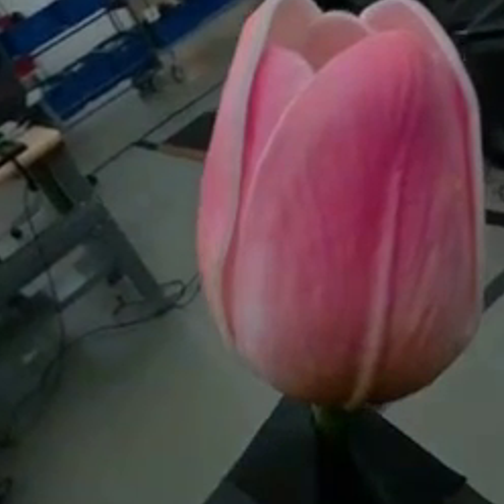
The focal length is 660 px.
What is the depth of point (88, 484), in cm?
212.2
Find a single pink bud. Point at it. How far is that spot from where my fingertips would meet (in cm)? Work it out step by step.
Where the fingertips would meet: pixel (333, 434), depth ≈ 11.0 cm
Single pink bud: pixel (340, 192), depth ≈ 8.2 cm
Ahead = object depth − fingertip depth = 8.2 − 11.0 = -2.8 cm
Right of the fingertips ≈ -0.2 cm
Down from the fingertips ≈ -3.5 cm
Distance = √(ahead² + right² + down²) = √((-2.8)² + (-0.2)² + (-3.5)²) = 4.5 cm
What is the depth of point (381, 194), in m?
0.08
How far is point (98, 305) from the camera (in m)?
3.07
